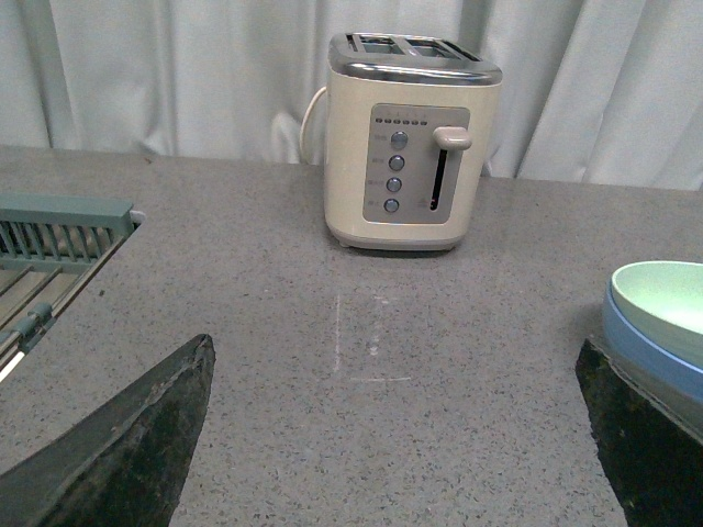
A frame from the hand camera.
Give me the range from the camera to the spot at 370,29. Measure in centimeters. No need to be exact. 59 cm
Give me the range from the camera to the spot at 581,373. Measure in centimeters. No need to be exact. 10 cm
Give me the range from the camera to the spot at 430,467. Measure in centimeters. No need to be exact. 27 cm
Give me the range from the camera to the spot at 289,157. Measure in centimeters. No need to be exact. 69 cm
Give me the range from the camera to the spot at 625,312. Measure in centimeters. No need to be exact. 31 cm
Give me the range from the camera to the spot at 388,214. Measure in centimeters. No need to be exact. 43 cm
